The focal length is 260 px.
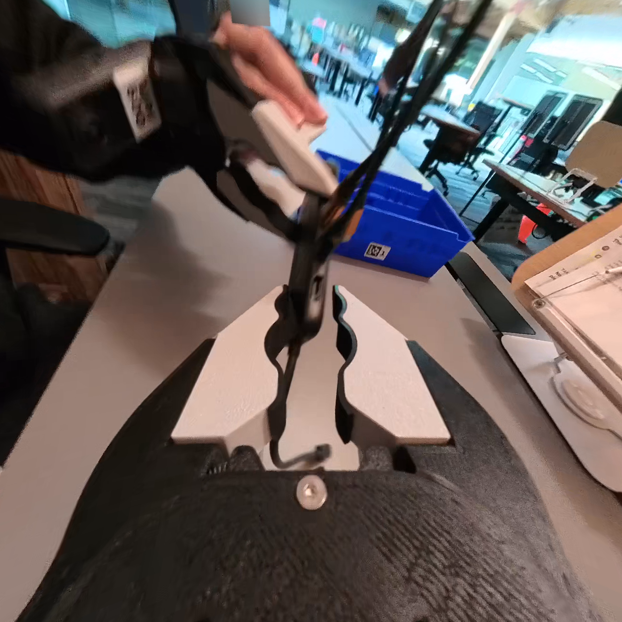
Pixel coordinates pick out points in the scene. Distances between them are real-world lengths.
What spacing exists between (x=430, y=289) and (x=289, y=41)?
18.320ft

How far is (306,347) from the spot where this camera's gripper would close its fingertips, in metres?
0.178

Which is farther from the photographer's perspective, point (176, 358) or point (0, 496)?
point (176, 358)

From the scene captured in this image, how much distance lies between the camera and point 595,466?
0.317 meters

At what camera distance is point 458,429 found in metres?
0.065

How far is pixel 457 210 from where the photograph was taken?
3348mm

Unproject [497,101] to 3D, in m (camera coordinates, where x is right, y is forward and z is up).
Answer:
(3.320, 4.640, 3.724)

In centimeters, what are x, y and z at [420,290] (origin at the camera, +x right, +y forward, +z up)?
(20.3, 48.1, 3.9)

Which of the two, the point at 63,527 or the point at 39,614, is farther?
the point at 63,527

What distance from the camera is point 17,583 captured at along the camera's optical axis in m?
0.150

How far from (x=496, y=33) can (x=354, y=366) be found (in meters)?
7.501

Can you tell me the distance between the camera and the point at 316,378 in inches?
11.65

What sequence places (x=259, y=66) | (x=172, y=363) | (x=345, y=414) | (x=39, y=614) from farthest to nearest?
1. (x=172, y=363)
2. (x=259, y=66)
3. (x=345, y=414)
4. (x=39, y=614)

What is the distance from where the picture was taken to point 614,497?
0.301 meters

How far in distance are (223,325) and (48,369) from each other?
18.6cm

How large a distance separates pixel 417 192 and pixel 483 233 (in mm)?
2215

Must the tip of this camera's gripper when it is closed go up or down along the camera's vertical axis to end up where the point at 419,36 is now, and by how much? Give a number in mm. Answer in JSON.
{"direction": "up", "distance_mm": 1541}

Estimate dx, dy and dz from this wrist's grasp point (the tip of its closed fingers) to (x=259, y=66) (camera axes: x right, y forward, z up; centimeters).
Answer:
(-3.2, 1.0, 13.8)

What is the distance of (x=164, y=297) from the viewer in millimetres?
310

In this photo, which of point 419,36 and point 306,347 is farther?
point 419,36

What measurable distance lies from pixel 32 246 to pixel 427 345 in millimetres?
562

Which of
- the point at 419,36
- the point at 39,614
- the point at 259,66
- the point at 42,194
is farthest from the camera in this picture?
the point at 419,36

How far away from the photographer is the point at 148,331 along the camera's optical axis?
27.5 cm

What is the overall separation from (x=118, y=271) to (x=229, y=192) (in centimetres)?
20.5

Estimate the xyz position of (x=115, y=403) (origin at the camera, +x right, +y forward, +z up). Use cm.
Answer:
(-16.7, 22.3, -7.9)

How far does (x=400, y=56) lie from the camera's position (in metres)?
2.038

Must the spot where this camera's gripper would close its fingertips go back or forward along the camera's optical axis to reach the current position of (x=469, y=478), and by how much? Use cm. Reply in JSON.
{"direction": "back", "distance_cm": 9.7}
